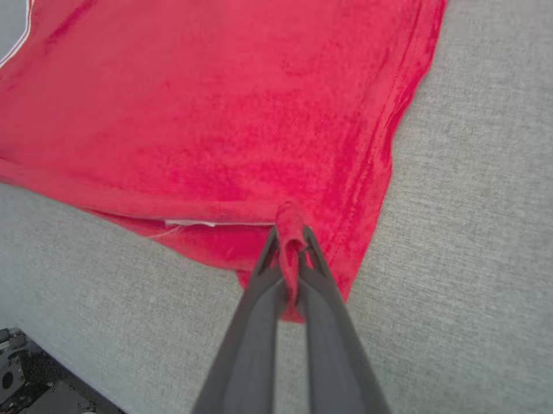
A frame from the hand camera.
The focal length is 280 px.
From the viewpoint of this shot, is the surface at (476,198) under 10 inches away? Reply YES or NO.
YES

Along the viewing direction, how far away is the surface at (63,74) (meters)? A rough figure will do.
0.25 meters

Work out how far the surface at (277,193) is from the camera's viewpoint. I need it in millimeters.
154 millimeters

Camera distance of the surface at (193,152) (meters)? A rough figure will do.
0.18 meters

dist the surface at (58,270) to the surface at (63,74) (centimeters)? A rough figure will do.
17 centimeters

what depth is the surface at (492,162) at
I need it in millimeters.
133 millimeters

